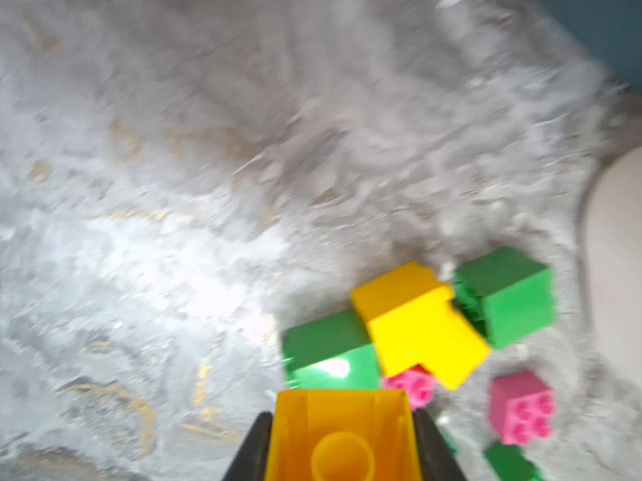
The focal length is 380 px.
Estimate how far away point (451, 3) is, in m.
0.17
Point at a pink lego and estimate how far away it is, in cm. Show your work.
Pixel: (522, 398)
Endpoints: (489, 416), (553, 401)
Size in pixels = sqrt((553 - 489)^2 + (416 - 401)^2) = 66 px
Actual size ≈ 3.9 cm
Distance from the camera = focal length * actual size / size in pixels = 380 * 3.9 / 66 = 22.5 cm
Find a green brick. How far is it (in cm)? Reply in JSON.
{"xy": [522, 480], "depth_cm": 23.4}
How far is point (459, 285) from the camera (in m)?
0.21
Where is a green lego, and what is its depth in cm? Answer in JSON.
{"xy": [499, 285], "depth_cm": 19.0}
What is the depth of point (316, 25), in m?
0.16
